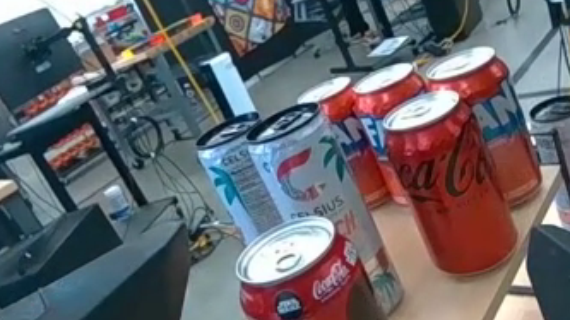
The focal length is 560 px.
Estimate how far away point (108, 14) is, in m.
5.020
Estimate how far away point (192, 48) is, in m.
4.201
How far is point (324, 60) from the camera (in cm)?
526.2
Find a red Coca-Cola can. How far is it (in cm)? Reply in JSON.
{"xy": [314, 315], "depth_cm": 25.9}
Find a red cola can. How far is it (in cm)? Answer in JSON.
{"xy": [469, 74], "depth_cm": 41.5}
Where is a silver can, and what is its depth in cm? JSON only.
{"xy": [295, 148], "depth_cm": 34.4}
